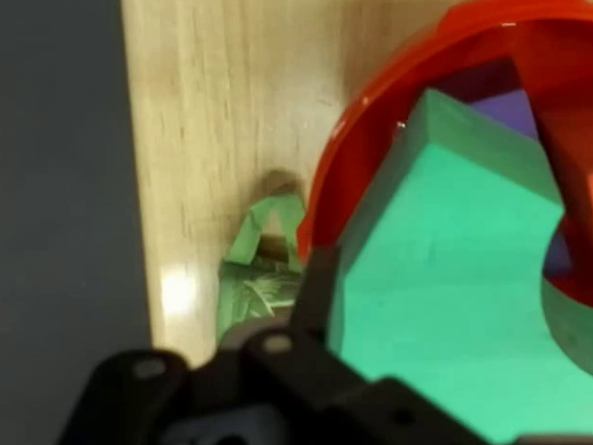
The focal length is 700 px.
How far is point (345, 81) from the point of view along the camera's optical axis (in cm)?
26.9

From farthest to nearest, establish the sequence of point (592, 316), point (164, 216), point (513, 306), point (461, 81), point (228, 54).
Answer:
point (164, 216), point (228, 54), point (461, 81), point (592, 316), point (513, 306)

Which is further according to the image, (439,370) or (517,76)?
(517,76)

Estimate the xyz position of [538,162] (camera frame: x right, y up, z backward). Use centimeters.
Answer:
(6.0, 1.5, -16.9)

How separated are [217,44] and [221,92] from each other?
0.062 feet

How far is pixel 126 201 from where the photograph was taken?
1.470 meters

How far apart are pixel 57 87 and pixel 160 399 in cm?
136.1

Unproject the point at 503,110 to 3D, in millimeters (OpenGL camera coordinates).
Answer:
(67, 36, -220)

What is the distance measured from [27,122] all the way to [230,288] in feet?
4.034

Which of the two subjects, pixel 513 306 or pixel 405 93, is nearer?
pixel 513 306

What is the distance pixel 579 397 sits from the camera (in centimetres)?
18.2

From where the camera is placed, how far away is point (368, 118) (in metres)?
0.209

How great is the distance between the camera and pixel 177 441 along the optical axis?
0.108 m

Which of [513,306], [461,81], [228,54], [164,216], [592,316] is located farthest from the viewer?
[164,216]

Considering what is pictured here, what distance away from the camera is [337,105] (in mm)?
274

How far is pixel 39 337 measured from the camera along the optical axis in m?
1.647

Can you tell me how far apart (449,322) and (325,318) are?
6.0 centimetres

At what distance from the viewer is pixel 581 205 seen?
7.94 inches

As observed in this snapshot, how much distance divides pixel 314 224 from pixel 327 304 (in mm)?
85

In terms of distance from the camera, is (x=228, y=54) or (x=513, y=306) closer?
(x=513, y=306)

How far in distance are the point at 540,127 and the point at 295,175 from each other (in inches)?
4.13

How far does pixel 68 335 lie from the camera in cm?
163.6

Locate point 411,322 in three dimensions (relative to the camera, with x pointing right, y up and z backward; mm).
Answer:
(29, -25, -176)
